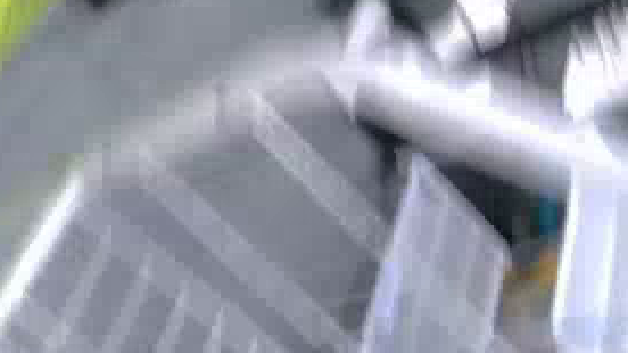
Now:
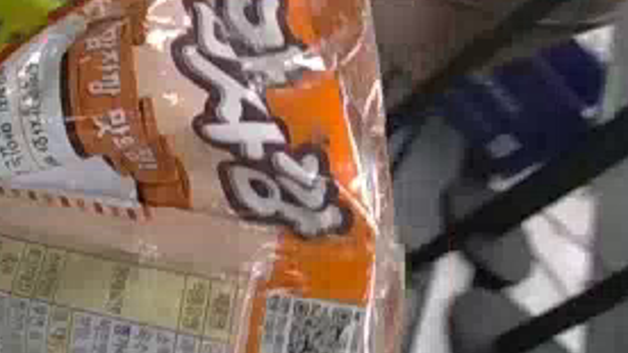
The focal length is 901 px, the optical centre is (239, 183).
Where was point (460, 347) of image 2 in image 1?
hidden
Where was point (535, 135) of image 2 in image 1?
out of view
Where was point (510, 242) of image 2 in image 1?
out of view
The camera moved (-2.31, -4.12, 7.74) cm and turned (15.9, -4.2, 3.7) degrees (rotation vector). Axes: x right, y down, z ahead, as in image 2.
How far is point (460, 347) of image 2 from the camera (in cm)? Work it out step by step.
Match in image 1: hidden, so can't triangulate
Estimated depth ≈ 203.0 cm
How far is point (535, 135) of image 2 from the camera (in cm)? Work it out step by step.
Match in image 1: out of view, so can't triangulate
Estimated depth ≈ 245.1 cm
